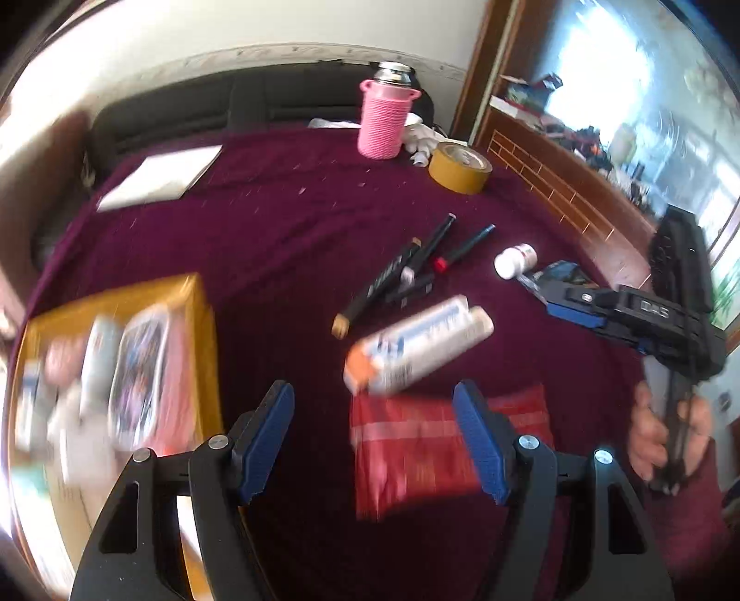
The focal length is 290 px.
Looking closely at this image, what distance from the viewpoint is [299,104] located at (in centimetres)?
102.8

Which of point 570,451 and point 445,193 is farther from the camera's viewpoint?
point 445,193

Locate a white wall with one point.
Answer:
(231,27)

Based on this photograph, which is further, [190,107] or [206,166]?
[190,107]

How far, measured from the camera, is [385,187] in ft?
1.27

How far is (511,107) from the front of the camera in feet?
2.96

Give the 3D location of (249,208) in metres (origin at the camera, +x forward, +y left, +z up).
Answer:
(0.311, 0.149, 0.129)

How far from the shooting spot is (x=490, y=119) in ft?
3.52

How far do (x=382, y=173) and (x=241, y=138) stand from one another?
0.31m

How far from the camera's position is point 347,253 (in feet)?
0.94

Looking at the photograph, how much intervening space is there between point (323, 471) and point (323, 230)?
0.24m

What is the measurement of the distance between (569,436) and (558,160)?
104.0 centimetres

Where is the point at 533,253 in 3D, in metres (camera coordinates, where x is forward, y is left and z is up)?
(0.306, -0.201, 0.074)

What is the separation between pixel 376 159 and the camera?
1.466 ft

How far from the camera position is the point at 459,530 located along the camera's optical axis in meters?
0.14

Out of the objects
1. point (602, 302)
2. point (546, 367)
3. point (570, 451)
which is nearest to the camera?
point (602, 302)

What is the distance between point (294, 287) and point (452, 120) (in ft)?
5.89

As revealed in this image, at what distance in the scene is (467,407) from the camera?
9.6 centimetres
